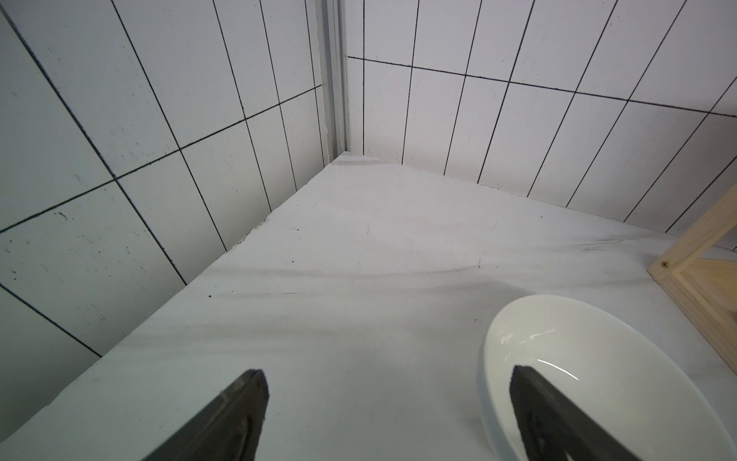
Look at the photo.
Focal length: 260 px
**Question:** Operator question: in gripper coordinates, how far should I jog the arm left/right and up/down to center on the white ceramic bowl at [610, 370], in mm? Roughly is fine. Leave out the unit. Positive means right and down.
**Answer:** [147, 61]

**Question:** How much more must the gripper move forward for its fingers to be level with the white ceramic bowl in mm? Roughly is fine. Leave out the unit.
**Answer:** 47

